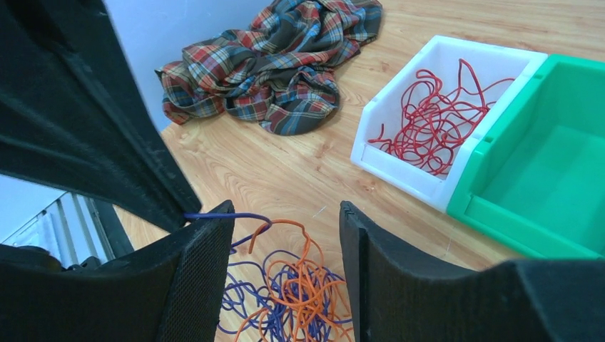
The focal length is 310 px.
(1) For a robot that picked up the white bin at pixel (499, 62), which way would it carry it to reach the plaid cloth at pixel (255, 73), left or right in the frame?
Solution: left
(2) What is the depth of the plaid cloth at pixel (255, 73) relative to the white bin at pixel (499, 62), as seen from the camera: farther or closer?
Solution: farther
